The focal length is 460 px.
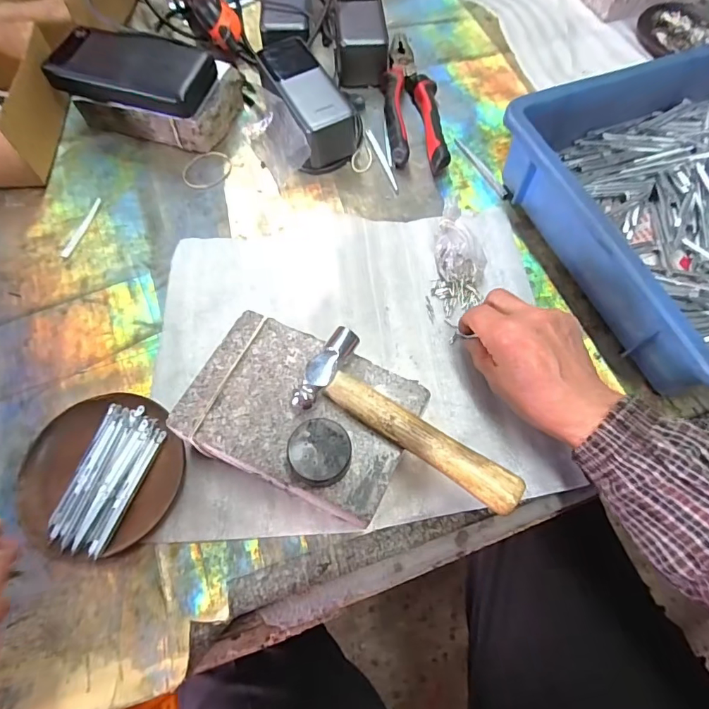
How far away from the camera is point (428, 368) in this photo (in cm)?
38.2

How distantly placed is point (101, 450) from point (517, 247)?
15.57 inches

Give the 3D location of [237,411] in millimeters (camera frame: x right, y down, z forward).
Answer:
(-78, 38, 303)

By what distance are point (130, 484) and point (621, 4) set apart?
773 mm

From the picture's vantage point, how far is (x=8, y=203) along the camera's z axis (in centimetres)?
45.3

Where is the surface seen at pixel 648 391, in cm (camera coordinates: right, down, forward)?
(24.2, 3.0, 37.4)

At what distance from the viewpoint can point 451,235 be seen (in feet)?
1.348

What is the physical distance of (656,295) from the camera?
321 mm

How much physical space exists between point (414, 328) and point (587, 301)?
0.158 metres

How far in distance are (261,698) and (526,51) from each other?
709mm

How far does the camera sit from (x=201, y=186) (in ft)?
1.518

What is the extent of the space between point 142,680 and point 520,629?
290 mm

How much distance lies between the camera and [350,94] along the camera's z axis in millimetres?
515

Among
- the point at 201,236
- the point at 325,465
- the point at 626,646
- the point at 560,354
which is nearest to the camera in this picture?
the point at 325,465

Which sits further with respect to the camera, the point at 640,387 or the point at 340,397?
the point at 640,387

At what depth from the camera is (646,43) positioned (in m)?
0.561

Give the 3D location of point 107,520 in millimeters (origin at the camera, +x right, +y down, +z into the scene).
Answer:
(-171, 115, 316)

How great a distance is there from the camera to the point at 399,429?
282mm

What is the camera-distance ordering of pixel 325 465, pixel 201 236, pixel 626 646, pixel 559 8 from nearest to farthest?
pixel 325 465
pixel 626 646
pixel 201 236
pixel 559 8

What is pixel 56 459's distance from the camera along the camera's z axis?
338 millimetres

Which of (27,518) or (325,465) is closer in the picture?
(325,465)

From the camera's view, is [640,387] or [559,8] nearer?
[640,387]

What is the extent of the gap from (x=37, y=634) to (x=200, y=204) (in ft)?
1.219
